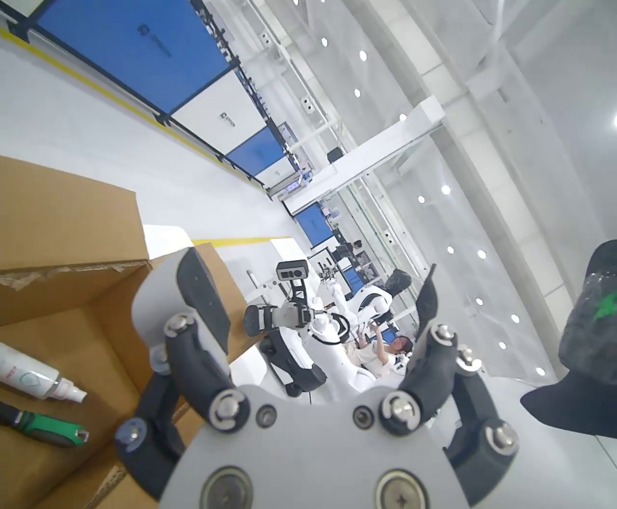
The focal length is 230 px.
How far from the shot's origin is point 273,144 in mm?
4034

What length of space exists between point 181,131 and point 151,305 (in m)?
3.79

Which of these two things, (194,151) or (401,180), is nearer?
(194,151)

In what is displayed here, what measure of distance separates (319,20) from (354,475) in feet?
24.54

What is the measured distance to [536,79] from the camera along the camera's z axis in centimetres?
287.4

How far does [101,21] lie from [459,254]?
7155 millimetres

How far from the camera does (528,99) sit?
314.0 centimetres

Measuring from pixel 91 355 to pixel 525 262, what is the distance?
234.92 inches

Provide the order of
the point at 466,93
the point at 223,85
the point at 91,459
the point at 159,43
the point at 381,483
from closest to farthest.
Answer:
the point at 381,483, the point at 91,459, the point at 159,43, the point at 223,85, the point at 466,93

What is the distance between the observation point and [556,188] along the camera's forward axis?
3543 millimetres

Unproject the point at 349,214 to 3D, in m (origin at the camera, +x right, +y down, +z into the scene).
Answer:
(1.097, -1.222, 7.040)

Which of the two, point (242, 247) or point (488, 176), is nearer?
point (242, 247)

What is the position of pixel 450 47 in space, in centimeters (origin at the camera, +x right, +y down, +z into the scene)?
(228.5, -346.9, 357.3)

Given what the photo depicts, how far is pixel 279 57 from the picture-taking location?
5136 mm

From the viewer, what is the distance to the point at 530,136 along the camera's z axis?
3.43 metres

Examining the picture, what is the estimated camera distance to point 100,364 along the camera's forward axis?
0.36 m

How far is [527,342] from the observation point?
208.63 inches

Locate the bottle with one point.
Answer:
(33, 377)
